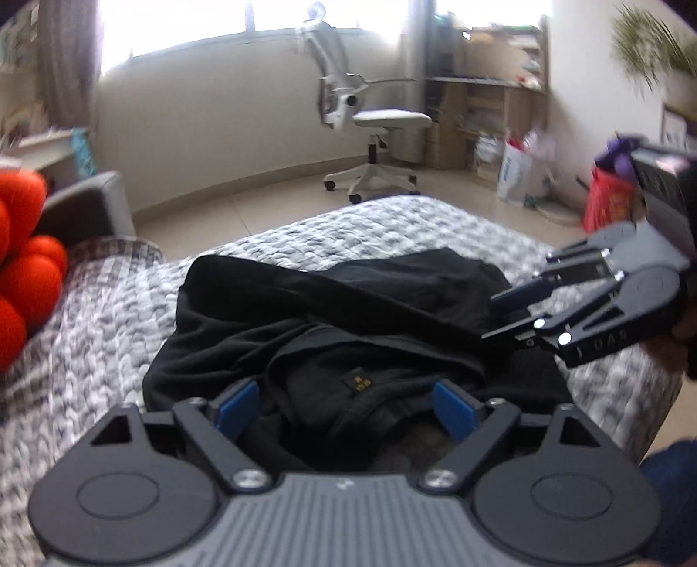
**Distance from the small gold label @ 360,383 to the grey-and-white quilted bed @ 370,227 (inches)?**
~11.6 inches

**So how far away from us is the white office chair @ 370,127 in this picture (inches)?**
Close to 55.3 inches.

**Compare the depth of the black garment @ 349,305 and the grey-and-white quilted bed @ 370,227; which is closer to the camera?**
the black garment

**From the spot at 367,30, how far is the white office chair @ 370,127 (inches)?**
Looks like 44.8 inches.

**Distance of the black garment @ 349,305 relative to the spot at 497,322 (inches)?**
Somewhere around 5.2 inches.

**Which is nearest the camera out of the spot at 234,140 and the small gold label @ 360,383?**
It's the small gold label @ 360,383.

**Depth to the spot at 338,72, please. (in inches)**
Somewhere near 48.6 inches.

